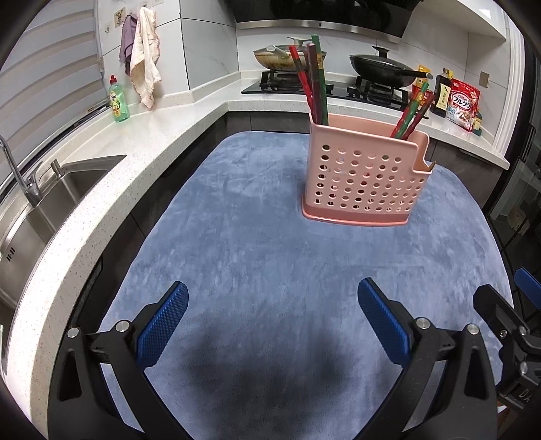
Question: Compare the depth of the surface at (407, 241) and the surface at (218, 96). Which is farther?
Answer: the surface at (218, 96)

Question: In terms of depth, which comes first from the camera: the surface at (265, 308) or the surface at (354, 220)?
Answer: the surface at (265, 308)

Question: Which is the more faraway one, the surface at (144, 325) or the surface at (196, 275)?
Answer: the surface at (196, 275)

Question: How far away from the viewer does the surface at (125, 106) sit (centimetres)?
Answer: 63.4 centimeters

